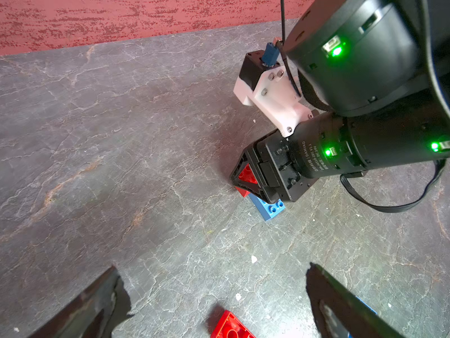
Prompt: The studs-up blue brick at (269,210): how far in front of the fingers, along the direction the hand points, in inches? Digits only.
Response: 6.4

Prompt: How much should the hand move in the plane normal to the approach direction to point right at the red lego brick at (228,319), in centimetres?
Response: 1.6 to the right; 15.1 down

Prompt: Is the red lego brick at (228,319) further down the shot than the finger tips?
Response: yes

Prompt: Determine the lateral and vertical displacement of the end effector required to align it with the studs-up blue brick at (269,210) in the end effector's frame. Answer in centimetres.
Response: 8.2 to the right; 9.2 down

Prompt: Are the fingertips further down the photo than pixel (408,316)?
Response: no

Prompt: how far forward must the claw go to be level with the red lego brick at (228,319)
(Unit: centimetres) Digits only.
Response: 5.6

